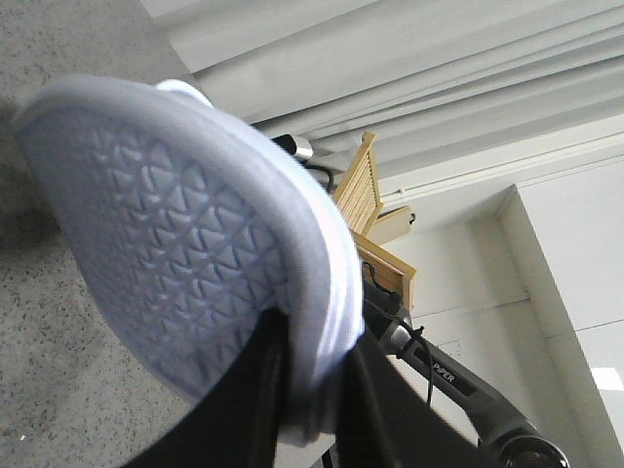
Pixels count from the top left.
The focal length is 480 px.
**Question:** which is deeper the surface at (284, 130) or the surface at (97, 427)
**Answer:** The surface at (284, 130).

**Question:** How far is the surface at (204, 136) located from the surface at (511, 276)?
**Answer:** 202.9 cm.

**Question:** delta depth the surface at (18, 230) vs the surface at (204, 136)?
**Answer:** 20.3 cm.

